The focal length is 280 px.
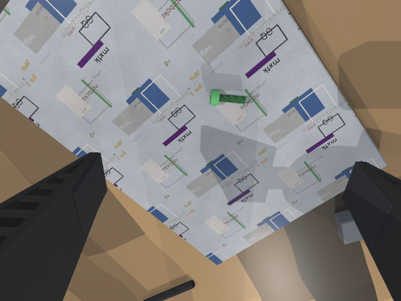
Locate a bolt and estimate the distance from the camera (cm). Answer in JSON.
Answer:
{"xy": [225, 98], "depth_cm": 16.6}

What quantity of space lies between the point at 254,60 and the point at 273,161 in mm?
73

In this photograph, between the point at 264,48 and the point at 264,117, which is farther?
the point at 264,117

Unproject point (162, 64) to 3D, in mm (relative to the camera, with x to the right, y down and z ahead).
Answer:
(-22, -50, 162)

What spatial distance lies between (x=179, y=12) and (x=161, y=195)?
125mm

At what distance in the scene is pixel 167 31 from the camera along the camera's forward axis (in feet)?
0.504

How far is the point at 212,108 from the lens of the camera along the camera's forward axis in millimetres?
176

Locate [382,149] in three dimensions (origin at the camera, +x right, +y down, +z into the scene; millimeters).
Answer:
(136, 0, 207)

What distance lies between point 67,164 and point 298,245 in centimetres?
21.1

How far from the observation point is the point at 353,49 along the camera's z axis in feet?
0.562

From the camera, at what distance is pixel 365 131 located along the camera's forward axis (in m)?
0.186

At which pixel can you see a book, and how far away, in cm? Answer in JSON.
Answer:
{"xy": [165, 116], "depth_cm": 17.8}

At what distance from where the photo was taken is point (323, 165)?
198 millimetres

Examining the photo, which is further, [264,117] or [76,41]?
[264,117]

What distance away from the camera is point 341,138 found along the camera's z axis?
18.7cm

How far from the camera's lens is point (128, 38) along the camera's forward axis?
6.10 inches

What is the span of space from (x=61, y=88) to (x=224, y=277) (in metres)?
0.225

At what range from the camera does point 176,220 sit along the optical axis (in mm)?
222

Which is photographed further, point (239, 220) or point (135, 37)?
point (239, 220)
